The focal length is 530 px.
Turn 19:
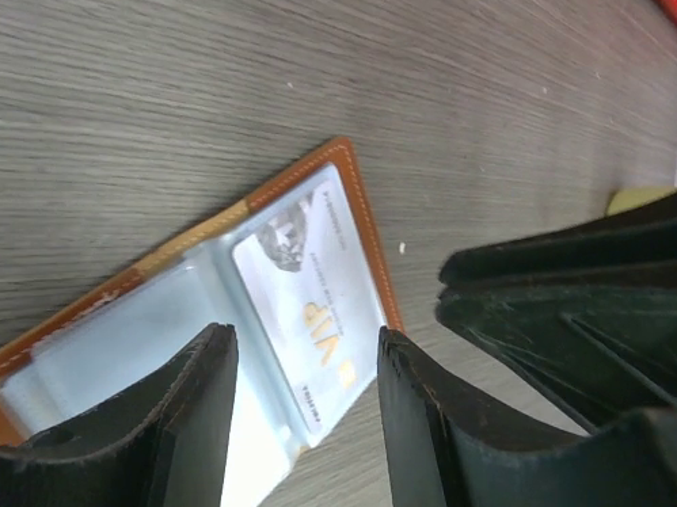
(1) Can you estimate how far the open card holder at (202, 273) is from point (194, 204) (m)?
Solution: 0.023
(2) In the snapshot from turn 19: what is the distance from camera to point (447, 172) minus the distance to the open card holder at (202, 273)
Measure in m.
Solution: 0.110
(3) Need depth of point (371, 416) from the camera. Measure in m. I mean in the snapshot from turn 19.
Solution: 0.249
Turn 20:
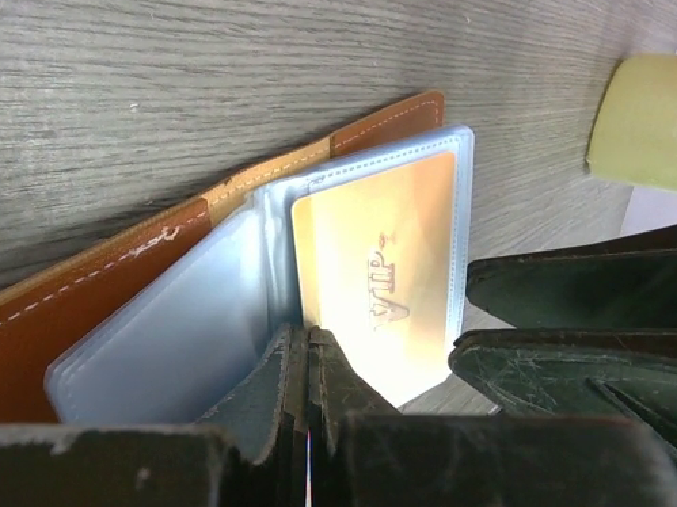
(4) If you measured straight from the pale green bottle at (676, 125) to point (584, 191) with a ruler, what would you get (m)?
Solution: 0.076
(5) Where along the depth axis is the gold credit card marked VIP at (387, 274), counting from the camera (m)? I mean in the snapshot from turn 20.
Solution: 0.154
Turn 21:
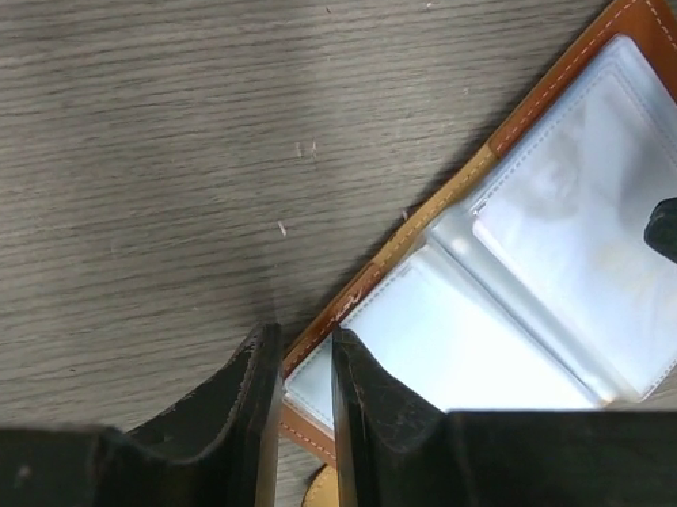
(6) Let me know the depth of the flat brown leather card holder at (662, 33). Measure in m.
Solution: 0.148
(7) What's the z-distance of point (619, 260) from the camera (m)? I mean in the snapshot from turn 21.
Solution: 0.161
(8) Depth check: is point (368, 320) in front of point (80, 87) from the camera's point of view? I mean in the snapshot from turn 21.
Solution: No.
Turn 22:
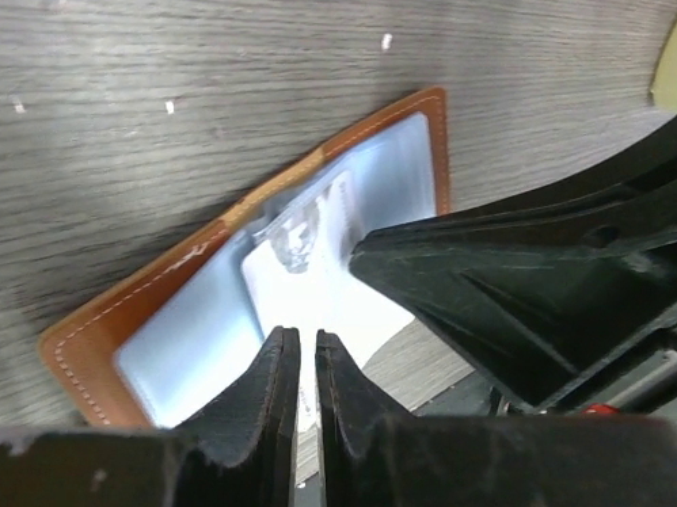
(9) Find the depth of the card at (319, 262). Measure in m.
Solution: 0.180
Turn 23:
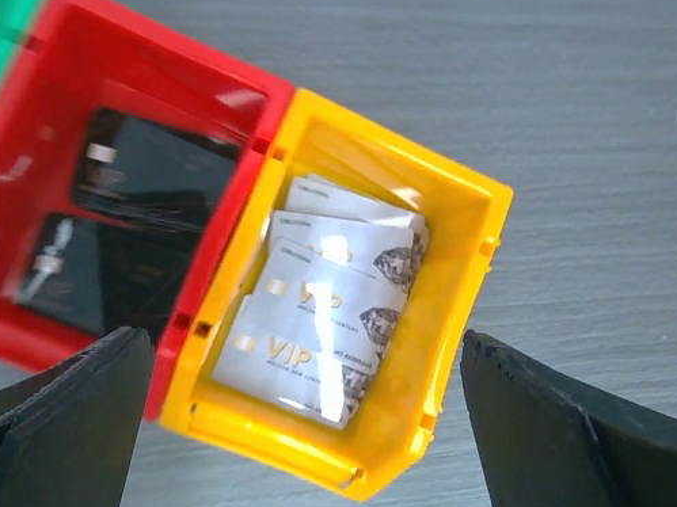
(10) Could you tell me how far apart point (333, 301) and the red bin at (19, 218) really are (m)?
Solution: 0.175
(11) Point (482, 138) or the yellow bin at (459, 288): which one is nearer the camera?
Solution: yellow bin at (459, 288)
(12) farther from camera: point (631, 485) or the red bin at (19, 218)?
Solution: red bin at (19, 218)
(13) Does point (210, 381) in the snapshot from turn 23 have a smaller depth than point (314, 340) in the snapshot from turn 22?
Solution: No.
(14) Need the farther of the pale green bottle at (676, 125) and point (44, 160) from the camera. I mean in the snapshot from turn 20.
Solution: pale green bottle at (676, 125)
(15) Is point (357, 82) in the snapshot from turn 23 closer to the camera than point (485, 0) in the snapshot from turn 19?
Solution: No.
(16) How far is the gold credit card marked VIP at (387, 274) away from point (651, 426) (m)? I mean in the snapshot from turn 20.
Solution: 0.079
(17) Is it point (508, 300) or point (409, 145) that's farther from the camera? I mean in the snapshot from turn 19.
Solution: point (409, 145)
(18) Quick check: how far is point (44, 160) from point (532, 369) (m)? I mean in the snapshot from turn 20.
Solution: 0.123
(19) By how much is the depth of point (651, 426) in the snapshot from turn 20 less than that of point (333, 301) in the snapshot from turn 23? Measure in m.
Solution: 0.176
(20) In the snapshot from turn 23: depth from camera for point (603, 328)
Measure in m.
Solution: 0.354
